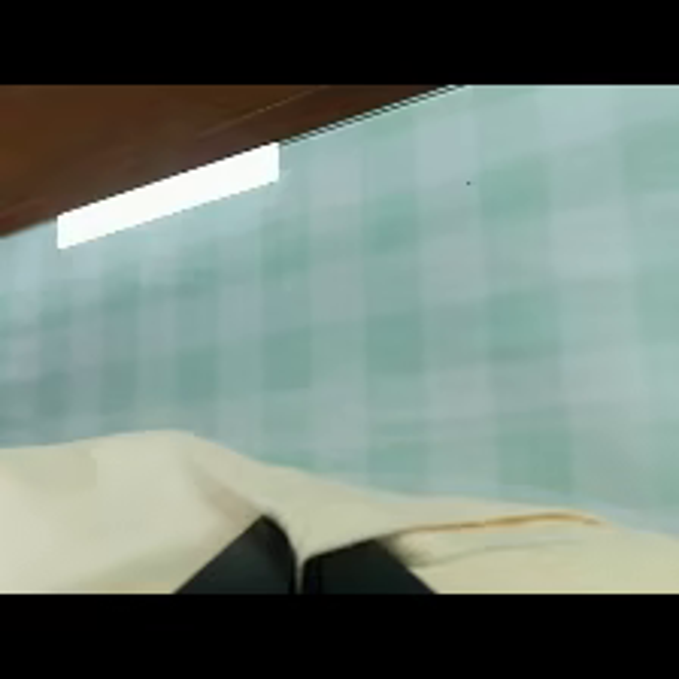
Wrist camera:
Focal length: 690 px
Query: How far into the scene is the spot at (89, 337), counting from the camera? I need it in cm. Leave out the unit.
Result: 56.4
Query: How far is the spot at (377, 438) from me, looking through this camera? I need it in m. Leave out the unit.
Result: 0.420
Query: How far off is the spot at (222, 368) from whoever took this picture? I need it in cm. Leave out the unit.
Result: 49.0
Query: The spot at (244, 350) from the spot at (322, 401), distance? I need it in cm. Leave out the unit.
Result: 7.5
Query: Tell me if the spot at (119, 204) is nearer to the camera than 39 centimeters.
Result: No.
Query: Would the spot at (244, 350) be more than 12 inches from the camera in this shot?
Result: Yes.
